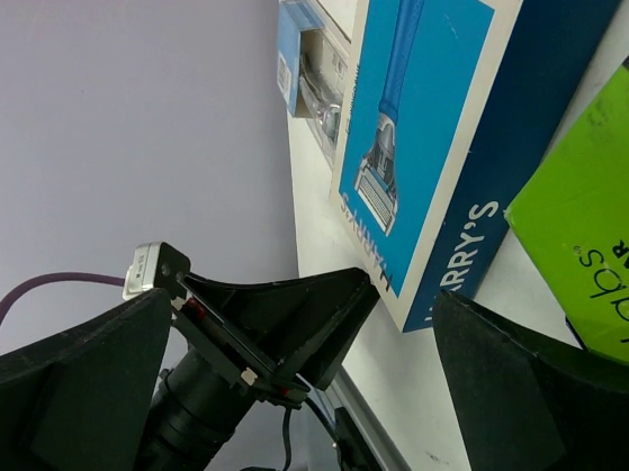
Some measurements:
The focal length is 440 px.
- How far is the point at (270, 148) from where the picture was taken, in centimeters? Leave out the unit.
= 56.4
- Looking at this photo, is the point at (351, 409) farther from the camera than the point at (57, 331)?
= No
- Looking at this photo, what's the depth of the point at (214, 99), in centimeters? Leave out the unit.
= 52.6
